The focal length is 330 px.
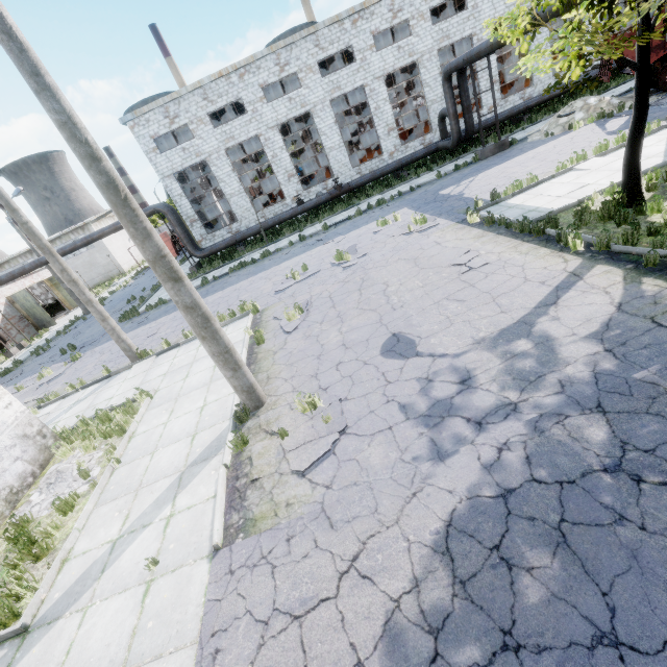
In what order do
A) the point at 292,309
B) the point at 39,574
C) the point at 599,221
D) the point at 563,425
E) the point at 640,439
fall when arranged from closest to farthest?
the point at 640,439 → the point at 563,425 → the point at 39,574 → the point at 599,221 → the point at 292,309

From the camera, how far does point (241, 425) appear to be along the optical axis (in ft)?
23.1

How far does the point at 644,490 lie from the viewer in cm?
343

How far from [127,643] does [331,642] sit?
9.09ft

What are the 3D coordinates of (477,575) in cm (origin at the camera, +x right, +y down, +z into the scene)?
(146, 245, 338)

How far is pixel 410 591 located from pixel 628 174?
1009 centimetres

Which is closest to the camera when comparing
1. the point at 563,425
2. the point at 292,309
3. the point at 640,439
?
the point at 640,439

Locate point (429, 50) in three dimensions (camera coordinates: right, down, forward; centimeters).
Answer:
(736, -2160, 2545)

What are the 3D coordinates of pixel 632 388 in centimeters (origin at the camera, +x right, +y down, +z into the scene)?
(394, 72, 440)

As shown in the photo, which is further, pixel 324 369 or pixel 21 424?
pixel 21 424

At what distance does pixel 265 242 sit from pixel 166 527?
69.2ft

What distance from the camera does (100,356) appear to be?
16.0 metres

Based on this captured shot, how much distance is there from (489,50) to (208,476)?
21.2m

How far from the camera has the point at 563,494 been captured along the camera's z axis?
3682 millimetres

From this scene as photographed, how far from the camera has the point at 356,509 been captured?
448cm

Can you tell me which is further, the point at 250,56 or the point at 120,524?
the point at 250,56

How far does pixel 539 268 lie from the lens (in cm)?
766

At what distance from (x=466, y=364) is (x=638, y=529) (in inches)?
123

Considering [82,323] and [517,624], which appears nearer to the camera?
[517,624]

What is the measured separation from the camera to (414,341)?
7172 millimetres

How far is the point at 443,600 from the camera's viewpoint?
10.9 feet

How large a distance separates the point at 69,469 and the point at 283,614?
7.00 metres

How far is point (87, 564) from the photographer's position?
5500 millimetres
